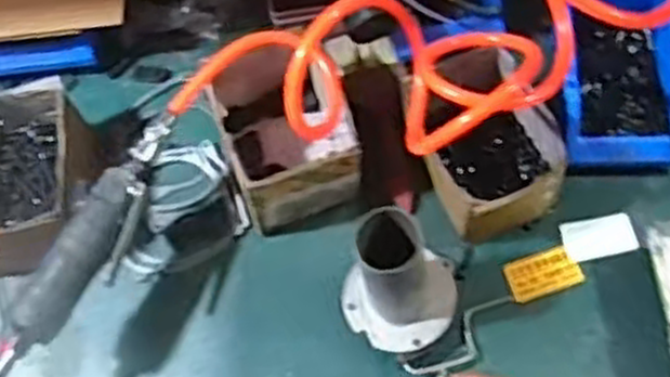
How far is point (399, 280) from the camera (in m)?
0.655
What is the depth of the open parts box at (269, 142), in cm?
80.1
